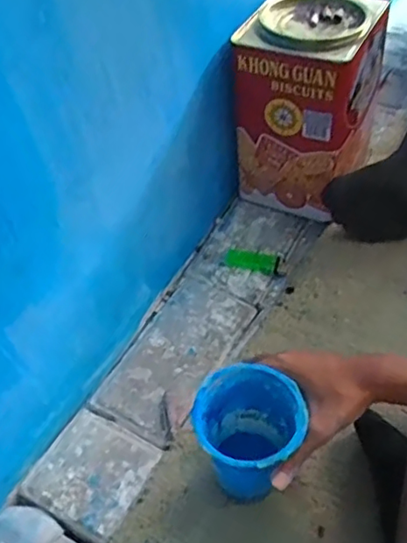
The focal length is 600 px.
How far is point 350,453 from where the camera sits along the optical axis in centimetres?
59.6

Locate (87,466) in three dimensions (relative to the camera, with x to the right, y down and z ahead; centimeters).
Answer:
(-12.2, 20.4, 62.9)

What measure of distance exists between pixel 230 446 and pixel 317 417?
0.451 feet

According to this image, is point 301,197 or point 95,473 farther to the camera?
point 301,197

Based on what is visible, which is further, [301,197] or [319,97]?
[301,197]

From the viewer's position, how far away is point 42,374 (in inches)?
23.99

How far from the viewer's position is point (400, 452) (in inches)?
23.25

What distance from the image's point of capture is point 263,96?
730 millimetres

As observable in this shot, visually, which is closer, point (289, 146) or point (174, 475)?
point (174, 475)

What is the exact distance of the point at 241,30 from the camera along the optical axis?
72.8 cm

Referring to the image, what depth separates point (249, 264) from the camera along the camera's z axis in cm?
79.8

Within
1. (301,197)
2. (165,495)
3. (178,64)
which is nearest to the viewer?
(165,495)

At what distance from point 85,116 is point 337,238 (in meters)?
0.397

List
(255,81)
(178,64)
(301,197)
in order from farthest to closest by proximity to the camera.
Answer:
(301,197) > (255,81) > (178,64)

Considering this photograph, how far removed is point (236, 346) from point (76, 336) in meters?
0.193

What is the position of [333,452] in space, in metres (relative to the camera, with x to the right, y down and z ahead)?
(0.132, 0.182, 0.602)

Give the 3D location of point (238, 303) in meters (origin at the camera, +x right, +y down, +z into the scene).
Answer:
(0.045, 0.041, 0.763)

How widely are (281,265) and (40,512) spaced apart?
408 mm

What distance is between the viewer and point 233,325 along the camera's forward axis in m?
0.741

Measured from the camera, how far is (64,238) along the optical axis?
58.3cm

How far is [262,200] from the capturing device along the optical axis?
0.852m

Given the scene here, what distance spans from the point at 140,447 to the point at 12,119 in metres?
0.359

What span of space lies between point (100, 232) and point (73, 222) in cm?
5.1
